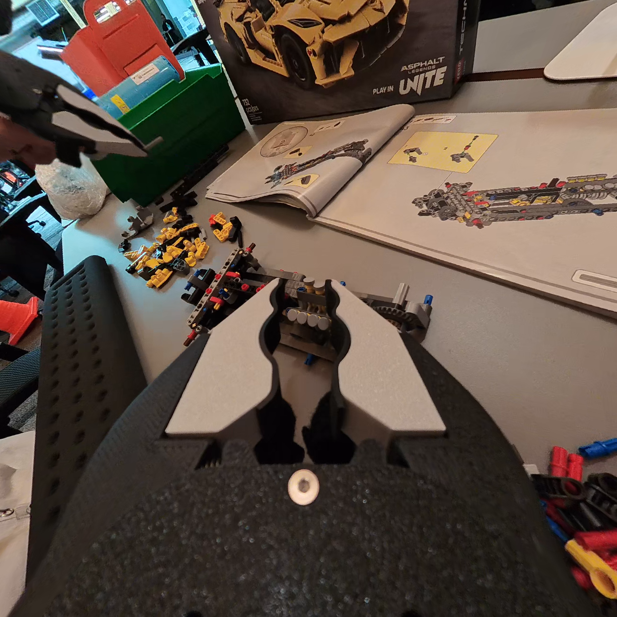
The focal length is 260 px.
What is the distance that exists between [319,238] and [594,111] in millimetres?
252

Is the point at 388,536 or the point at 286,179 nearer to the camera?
the point at 388,536

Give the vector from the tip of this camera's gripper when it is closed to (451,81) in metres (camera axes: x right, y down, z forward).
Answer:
(0.166, -0.247, 0.147)

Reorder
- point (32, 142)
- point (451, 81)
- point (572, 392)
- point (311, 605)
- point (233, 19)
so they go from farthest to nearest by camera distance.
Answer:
point (233, 19) > point (32, 142) > point (451, 81) > point (572, 392) > point (311, 605)

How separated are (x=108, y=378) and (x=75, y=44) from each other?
149.1 cm

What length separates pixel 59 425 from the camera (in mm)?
217

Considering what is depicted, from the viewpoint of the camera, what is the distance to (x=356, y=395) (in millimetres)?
72

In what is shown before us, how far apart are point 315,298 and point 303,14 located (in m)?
0.399

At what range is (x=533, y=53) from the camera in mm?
301

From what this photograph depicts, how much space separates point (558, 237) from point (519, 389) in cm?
11.0

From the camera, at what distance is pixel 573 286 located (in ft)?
0.494

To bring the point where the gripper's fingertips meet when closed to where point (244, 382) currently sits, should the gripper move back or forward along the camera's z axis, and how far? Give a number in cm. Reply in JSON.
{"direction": "back", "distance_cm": 7.6}

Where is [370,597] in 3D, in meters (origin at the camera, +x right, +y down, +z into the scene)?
(0.009, 0.042, 0.038)

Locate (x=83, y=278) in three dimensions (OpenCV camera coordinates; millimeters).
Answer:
(-323, -44, 371)

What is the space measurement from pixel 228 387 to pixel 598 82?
0.402 meters

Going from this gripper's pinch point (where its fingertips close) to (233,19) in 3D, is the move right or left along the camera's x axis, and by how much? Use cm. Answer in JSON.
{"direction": "left", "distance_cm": 11.0}

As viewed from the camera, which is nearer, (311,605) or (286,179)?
(311,605)

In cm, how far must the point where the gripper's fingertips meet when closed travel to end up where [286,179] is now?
21.8

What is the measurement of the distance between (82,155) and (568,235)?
2.669 ft

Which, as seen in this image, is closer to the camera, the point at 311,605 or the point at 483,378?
the point at 311,605

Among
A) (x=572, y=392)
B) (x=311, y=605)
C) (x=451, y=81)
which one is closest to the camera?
(x=311, y=605)

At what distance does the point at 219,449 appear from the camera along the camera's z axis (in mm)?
64

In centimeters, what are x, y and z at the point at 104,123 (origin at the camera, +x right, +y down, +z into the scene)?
(-27.4, -24.9, 34.8)

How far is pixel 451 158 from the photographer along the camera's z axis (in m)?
0.250

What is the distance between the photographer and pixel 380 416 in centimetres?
6.6

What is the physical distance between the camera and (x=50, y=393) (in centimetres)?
24.7

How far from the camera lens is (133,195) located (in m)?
0.474
